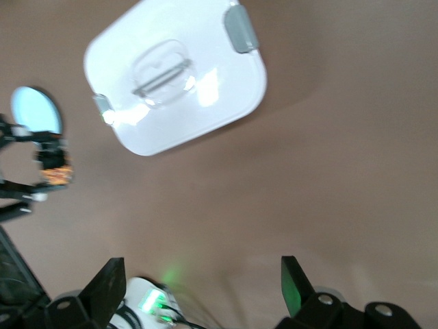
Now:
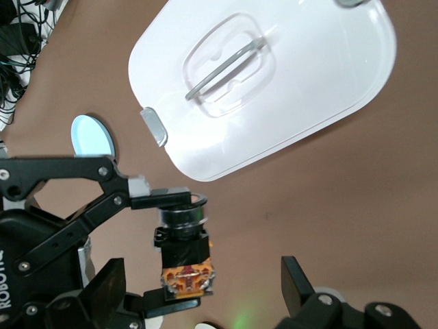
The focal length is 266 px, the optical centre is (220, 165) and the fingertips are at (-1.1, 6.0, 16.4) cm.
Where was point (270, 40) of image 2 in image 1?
[194, 62]
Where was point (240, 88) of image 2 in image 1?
[173, 91]
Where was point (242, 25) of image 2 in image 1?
[176, 48]
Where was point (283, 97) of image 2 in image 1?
[200, 101]
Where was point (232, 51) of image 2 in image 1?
[168, 65]
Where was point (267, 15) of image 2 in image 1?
[192, 45]
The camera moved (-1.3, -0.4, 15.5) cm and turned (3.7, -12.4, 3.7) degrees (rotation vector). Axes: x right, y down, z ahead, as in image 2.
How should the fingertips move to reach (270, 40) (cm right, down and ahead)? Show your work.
Match in image 1: (194, 62)
Lens distortion: small
Without the rotation = (194, 62) rotated by (-3.7, 12.4, -3.7) degrees = (246, 81)
Shift in y = 81 - 40 = 41 px
Pixels from centre = 81 - 165 = -84 px
Depth = (focal length × move down - pixels from centre × move ahead) / shift = (266 × (-0.4) - (-84) × 15.5) / 41 = (-106.4 - (-1302)) / 41 = 1195.6 / 41 = 29.2 cm
Right of the camera ≈ 5.5 cm
Down from the camera ≈ -13.9 cm
Offset = (right, down, depth) - fingertips = (5.5, -13.9, 29.2) - (-1.1, 6.0, 16.4) = (6.6, -19.9, 12.8) cm
Would closing now pinch that exact spot? no
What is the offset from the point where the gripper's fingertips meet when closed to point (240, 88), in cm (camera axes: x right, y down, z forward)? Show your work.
Match in image 1: (173, 91)
Lens distortion: small, but the shift is too small to rely on once the turn is undone
Estimated depth ≈ 32.7 cm
Right of the camera = (x - centre x) × depth / focal length = (240 - 220) × 32.7 / 266 = 2.5 cm
Down from the camera = (y - centre y) × depth / focal length = (88 - 165) × 32.7 / 266 = -9.5 cm
Offset = (right, down, depth) - fingertips = (2.5, -9.5, 32.7) - (-1.1, 6.0, 16.4) = (3.6, -15.5, 16.3) cm
Would closing now pinch that exact spot? no
